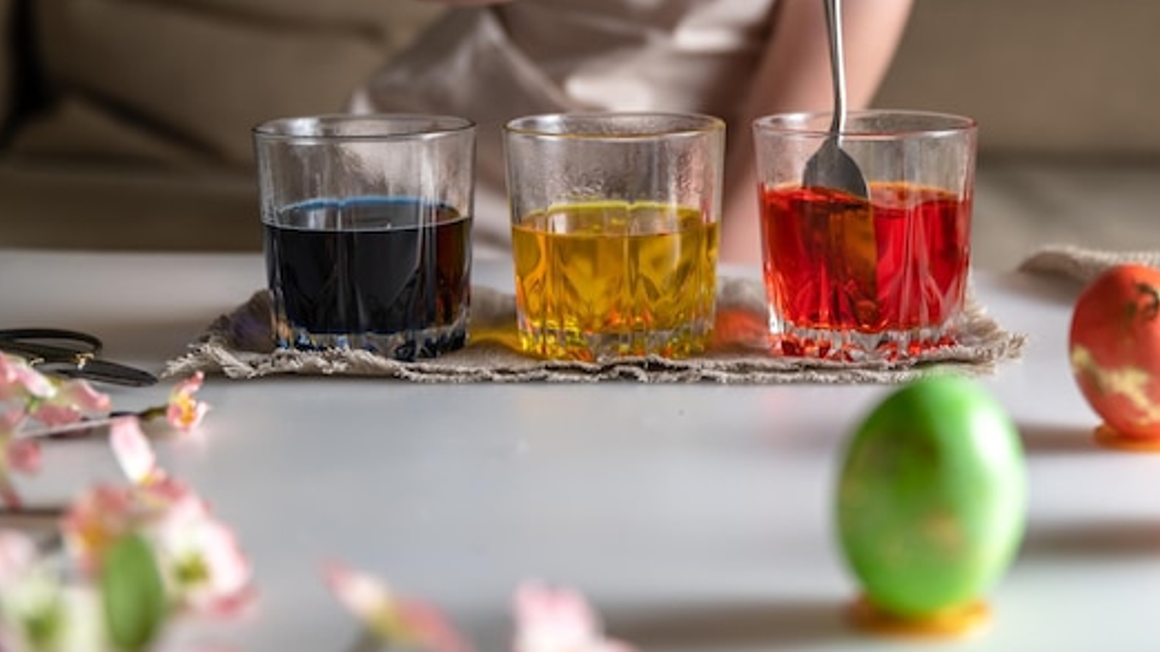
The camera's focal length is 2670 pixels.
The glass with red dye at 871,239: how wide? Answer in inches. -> ~3.3 in
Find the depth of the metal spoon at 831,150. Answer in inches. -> ~35.2 in
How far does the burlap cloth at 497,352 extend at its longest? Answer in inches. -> ~11.4 in
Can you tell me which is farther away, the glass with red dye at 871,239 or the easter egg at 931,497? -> The glass with red dye
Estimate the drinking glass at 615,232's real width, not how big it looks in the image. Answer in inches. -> ~3.2 in
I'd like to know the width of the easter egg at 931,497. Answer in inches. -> ~1.9 in
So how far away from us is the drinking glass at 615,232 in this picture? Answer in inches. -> ~35.5 in
